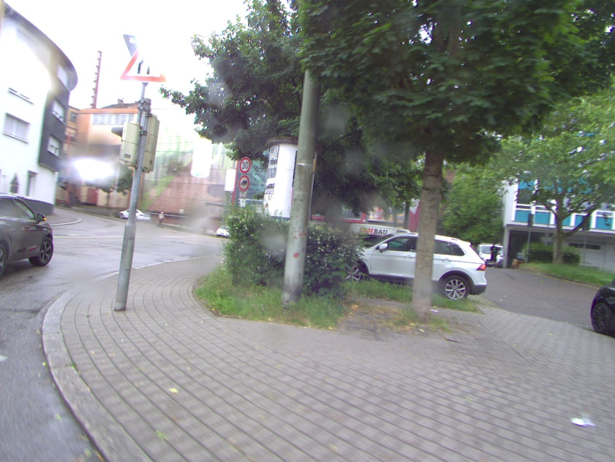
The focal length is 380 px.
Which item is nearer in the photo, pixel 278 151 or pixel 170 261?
pixel 278 151

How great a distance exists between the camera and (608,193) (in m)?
21.5

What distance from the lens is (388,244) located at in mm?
10140

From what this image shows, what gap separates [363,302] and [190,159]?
5500cm

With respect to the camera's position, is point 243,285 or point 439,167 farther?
point 243,285

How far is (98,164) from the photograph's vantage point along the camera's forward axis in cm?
5283

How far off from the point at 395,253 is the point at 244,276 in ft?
14.9

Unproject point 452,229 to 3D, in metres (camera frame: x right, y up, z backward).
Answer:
(15.35, 0.15, -40.80)

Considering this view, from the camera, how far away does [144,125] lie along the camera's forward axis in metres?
5.70

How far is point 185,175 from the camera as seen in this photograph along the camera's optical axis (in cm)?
5778

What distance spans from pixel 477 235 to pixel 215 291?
125 ft

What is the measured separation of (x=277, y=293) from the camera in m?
6.78

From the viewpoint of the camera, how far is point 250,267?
23.6 feet

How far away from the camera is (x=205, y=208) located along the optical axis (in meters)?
56.6

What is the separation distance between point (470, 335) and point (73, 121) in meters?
75.5

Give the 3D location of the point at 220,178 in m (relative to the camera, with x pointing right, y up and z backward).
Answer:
(-12.90, 7.54, -56.12)

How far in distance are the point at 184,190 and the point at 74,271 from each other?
50858 millimetres

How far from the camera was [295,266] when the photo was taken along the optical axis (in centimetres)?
603

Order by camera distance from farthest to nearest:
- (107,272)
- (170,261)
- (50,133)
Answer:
1. (50,133)
2. (170,261)
3. (107,272)

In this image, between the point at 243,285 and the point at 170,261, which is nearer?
the point at 243,285

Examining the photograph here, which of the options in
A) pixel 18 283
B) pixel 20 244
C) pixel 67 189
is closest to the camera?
pixel 18 283

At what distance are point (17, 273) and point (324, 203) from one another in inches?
509

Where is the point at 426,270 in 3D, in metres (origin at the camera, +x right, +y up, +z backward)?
(1.91, -0.62, -6.15)
